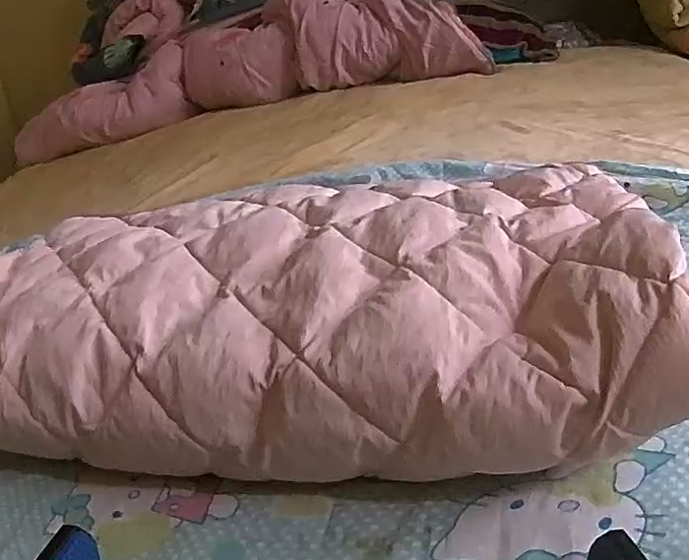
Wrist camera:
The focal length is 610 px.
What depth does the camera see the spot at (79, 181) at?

Approximately 124.1 centimeters

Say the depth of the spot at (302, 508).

Approximately 29.7 centimeters

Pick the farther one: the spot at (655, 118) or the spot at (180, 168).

The spot at (180, 168)

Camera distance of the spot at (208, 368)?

Approximately 29.8 centimeters

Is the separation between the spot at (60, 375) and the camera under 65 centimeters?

Yes

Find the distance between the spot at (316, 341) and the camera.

Approximately 29.2 centimeters

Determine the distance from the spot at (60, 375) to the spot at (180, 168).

Approximately 81.0 centimeters

